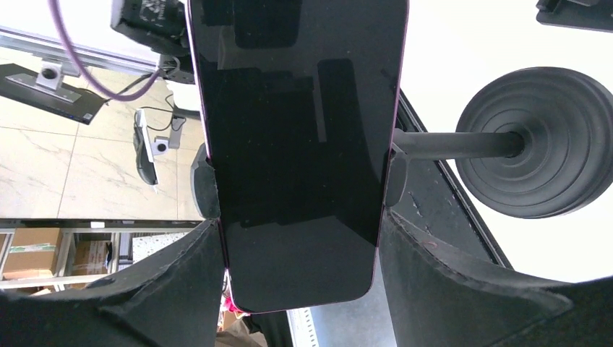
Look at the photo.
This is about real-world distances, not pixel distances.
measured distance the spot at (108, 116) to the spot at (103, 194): 62 cm
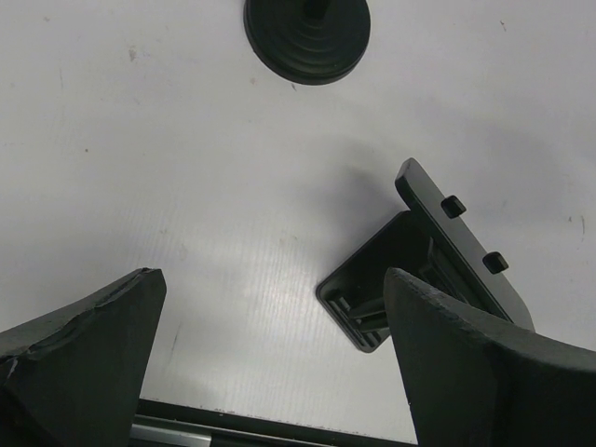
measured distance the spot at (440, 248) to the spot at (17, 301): 29 cm
